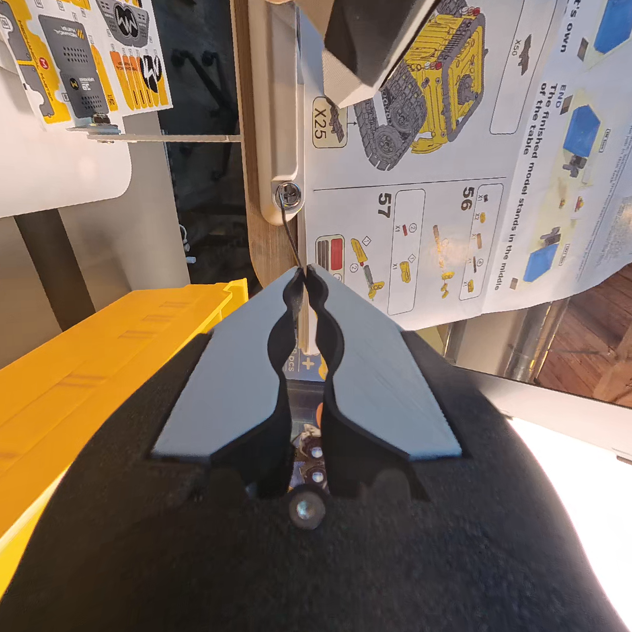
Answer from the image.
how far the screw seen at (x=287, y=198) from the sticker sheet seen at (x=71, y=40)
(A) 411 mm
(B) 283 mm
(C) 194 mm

C

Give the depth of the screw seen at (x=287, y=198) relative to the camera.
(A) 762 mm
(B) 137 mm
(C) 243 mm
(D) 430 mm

B

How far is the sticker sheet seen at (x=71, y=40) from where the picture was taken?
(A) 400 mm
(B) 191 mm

B

